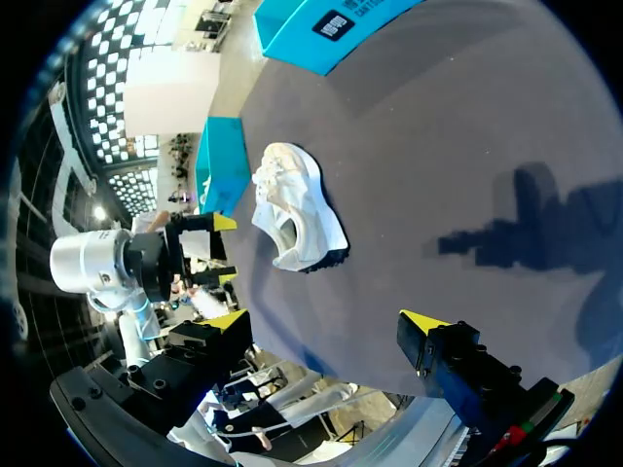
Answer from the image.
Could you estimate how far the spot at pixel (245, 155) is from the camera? about 63.0cm
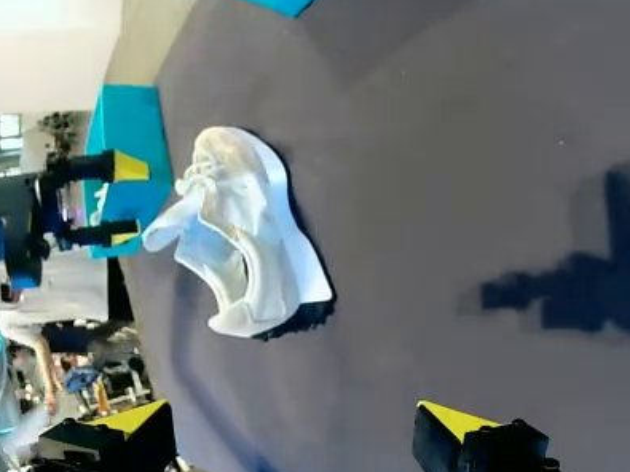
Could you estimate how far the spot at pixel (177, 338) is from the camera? about 68.5cm
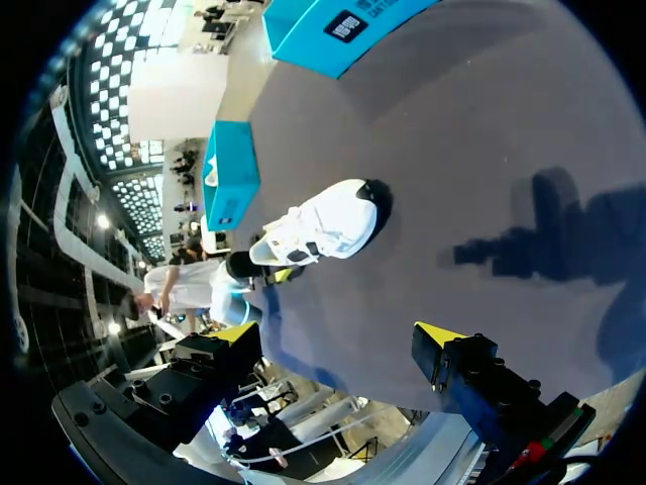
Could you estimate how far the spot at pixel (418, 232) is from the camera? about 27.0cm
